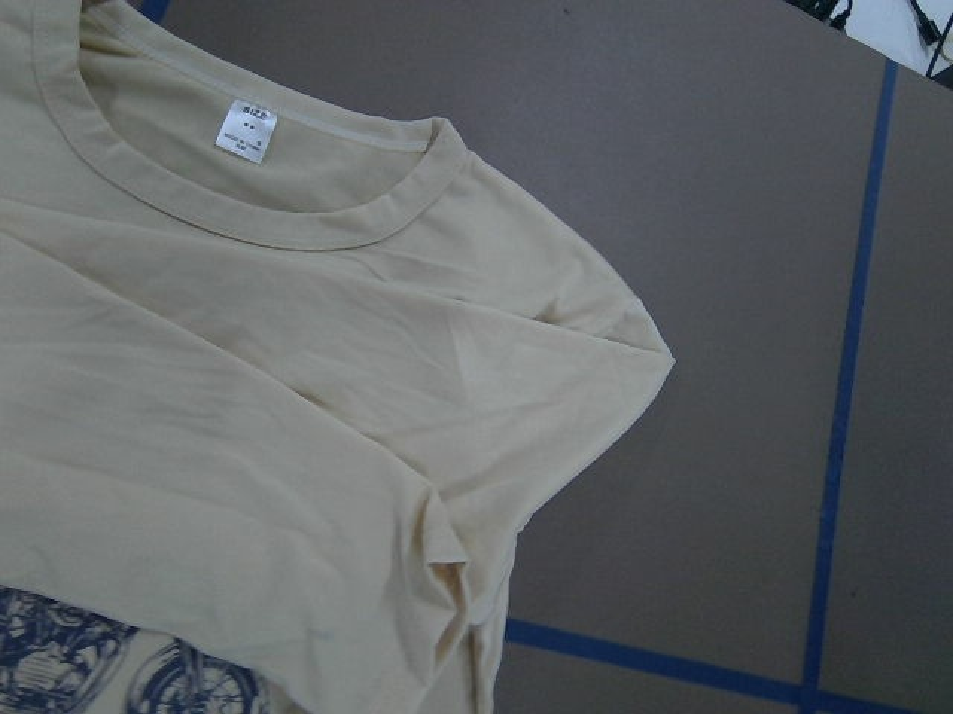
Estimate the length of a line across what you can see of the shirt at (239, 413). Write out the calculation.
Real size: about 24.4 cm
Opposite edges: (150, 629), (364, 114)
Size in pixels = sqrt((364 - 150)^2 + (629 - 114)^2) = 558 px
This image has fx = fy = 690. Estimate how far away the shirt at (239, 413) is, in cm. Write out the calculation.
Depth = focal length * real size / size in pixels = 690 * 24.4 / 558 = 30.2 cm
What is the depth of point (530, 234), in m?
0.35
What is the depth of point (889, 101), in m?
0.44
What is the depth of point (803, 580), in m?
0.36
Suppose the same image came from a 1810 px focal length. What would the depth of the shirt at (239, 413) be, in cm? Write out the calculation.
Depth = focal length * real size / size in pixels = 1810 * 24.4 / 558 = 79.1 cm
